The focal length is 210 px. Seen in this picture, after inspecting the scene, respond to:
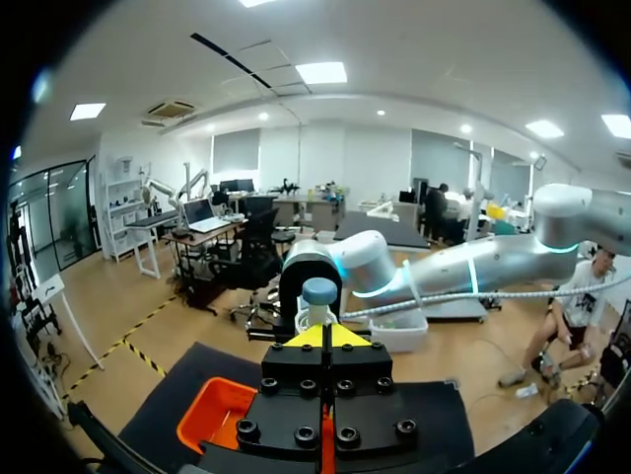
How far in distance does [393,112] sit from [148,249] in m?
5.415

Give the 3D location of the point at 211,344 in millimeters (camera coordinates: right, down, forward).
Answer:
(-884, 751, 1321)

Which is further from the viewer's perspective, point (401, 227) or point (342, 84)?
point (342, 84)

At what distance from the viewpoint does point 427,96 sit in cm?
233.6

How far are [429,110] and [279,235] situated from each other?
3160 mm

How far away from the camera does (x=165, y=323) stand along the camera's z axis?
55.76 inches

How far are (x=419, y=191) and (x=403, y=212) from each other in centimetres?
82.8

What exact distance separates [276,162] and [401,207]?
10.322ft

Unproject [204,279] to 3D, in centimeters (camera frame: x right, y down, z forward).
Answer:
(-136.9, 37.2, 206.6)

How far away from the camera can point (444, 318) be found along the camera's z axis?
67.32 inches

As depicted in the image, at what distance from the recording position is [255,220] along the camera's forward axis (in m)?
1.497

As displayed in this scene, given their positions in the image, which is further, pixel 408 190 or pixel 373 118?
pixel 408 190

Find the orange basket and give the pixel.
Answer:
(212, 416)

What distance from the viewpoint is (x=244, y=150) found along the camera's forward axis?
4.858 meters

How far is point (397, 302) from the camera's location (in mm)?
351

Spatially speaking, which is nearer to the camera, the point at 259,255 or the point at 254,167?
the point at 259,255

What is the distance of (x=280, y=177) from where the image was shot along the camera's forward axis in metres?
4.875

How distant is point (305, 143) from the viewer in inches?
176.44
